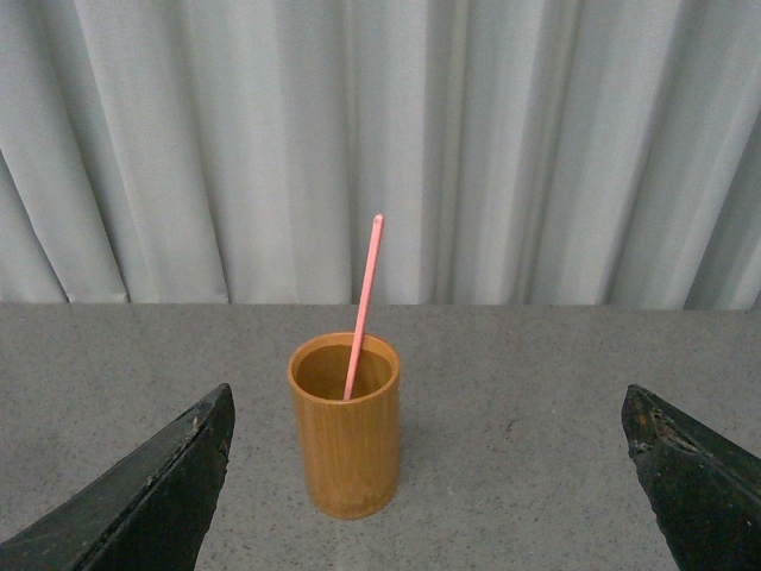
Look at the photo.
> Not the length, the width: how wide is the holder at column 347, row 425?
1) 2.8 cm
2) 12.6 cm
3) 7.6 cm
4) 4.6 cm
3) 7.6 cm
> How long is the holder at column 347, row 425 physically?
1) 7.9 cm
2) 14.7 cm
2) 14.7 cm
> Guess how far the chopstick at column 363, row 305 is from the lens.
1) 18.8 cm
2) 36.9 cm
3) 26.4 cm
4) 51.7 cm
2) 36.9 cm
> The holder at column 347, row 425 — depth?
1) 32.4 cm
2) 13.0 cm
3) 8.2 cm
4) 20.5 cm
1) 32.4 cm
